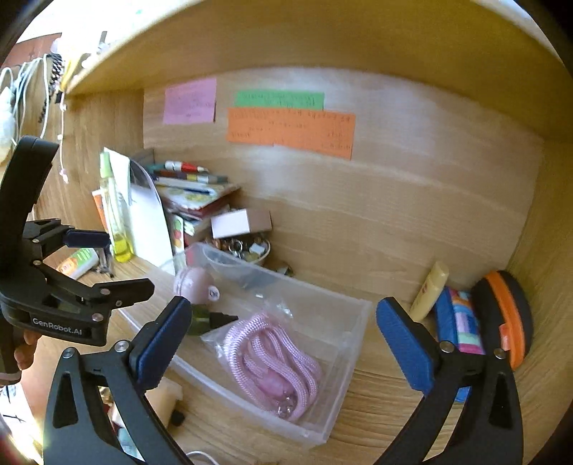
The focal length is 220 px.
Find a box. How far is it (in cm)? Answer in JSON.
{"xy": [247, 220], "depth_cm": 31.3}
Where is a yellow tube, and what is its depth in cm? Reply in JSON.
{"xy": [434, 283], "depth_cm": 25.7}
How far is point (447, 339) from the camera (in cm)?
19.9
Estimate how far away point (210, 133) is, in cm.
35.6
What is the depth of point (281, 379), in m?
0.180
